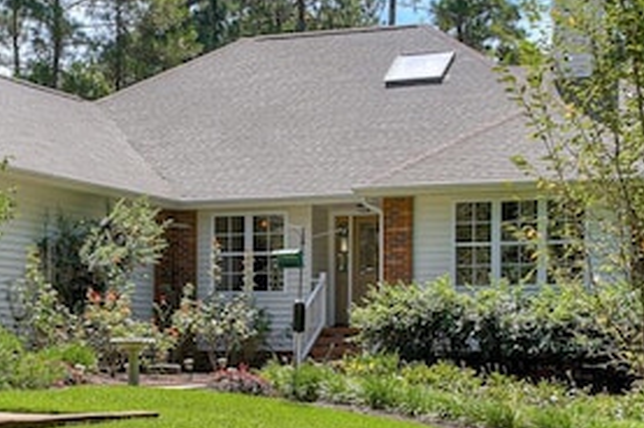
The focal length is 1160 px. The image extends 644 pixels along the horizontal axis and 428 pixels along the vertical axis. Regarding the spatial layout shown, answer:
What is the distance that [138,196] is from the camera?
65.3 ft

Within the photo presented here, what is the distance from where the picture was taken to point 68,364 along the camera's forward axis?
595 inches

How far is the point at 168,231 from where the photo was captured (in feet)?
70.1

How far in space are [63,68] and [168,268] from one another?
16.9 metres

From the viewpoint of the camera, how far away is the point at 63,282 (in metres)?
18.4

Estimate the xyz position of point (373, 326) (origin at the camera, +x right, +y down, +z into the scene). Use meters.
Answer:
(0.72, 1.61, 16.68)

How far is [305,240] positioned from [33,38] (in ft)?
61.4

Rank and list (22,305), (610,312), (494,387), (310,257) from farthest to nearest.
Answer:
(310,257)
(22,305)
(494,387)
(610,312)

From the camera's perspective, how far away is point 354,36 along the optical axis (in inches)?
1017

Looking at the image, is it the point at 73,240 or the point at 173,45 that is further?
the point at 173,45

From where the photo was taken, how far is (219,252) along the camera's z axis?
21285 mm

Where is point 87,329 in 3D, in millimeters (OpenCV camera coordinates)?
(-3442, 1681, 16795)

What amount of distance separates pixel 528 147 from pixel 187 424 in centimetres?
920

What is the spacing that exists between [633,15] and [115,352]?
452 inches

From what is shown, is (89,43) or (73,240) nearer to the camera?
(73,240)

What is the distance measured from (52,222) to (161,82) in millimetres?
8343

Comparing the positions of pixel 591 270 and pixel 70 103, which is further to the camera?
pixel 70 103

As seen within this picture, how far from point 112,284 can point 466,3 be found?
19896mm

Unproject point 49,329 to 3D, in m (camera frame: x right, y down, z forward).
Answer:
(-3.90, 1.64, 16.40)

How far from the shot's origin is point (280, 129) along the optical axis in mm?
23018

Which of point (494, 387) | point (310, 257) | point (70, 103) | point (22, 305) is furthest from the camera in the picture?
point (70, 103)

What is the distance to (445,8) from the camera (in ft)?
116

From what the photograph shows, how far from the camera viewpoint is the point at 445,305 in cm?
1625
